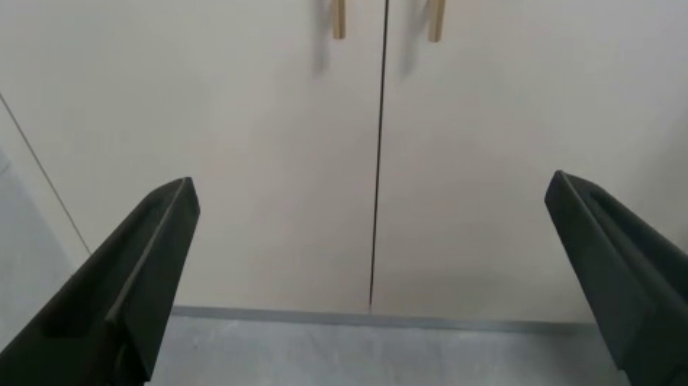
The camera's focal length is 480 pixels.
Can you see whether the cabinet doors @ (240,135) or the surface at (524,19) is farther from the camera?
Between the cabinet doors @ (240,135) and the surface at (524,19), the object deeper in the scene is the cabinet doors @ (240,135).
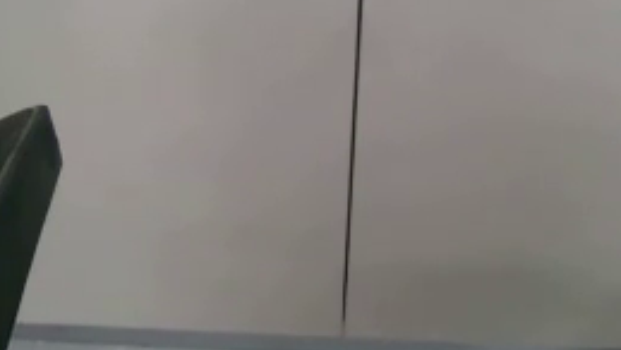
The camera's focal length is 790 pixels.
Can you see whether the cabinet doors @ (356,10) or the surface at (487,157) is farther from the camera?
Between the cabinet doors @ (356,10) and the surface at (487,157), the object deeper in the scene is the surface at (487,157).
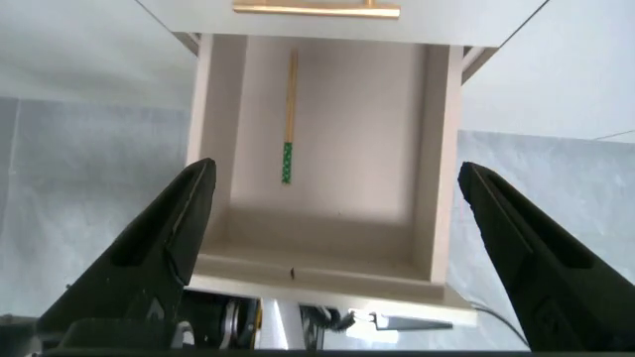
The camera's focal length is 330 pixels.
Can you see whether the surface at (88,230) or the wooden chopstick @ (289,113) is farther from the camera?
Between the surface at (88,230) and the wooden chopstick @ (289,113), the object deeper in the scene is the surface at (88,230).
